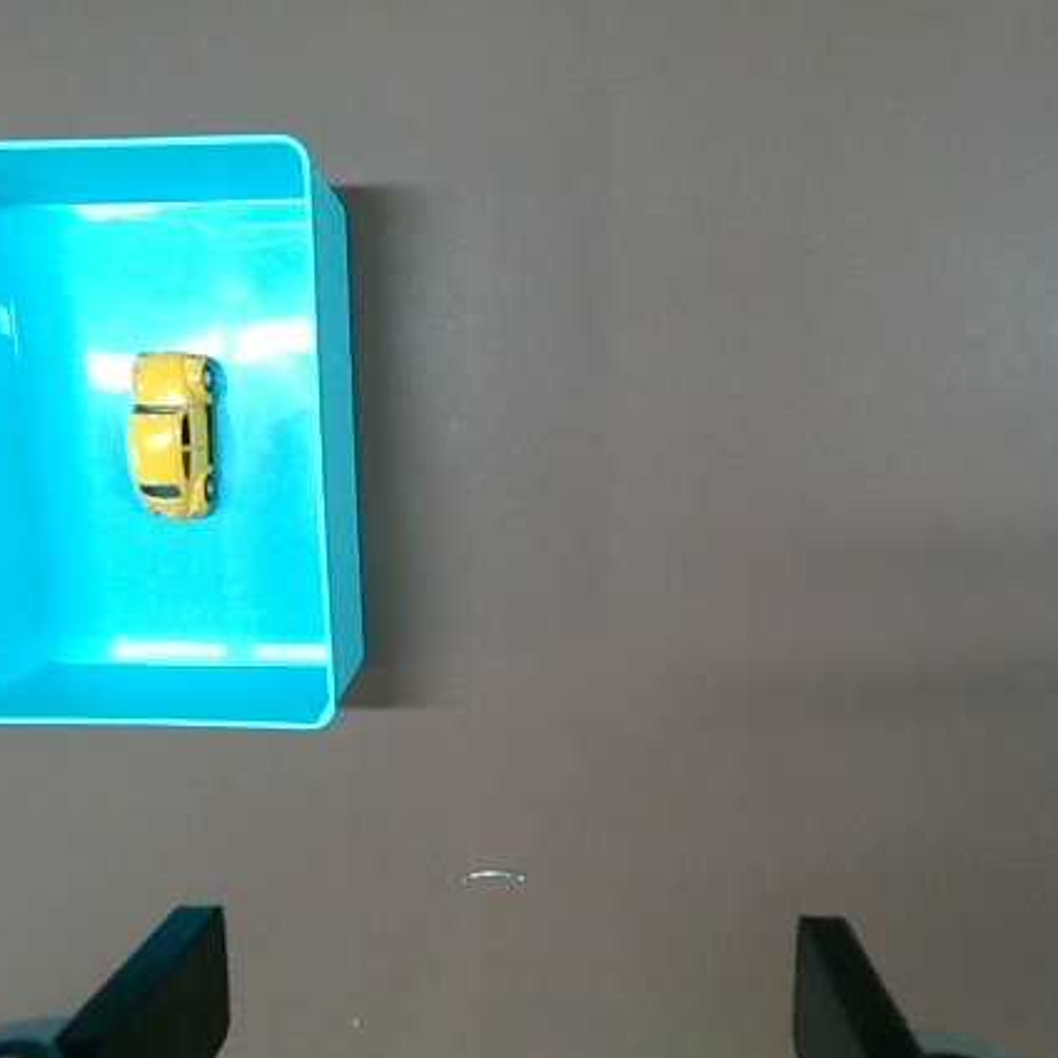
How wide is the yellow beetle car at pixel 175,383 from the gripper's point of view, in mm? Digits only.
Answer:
48
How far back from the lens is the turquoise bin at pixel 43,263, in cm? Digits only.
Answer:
61.2
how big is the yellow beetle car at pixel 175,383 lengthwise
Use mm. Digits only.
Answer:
102
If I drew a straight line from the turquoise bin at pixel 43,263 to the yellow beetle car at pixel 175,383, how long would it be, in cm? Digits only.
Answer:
12.3
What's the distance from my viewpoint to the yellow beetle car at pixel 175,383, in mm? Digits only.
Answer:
597
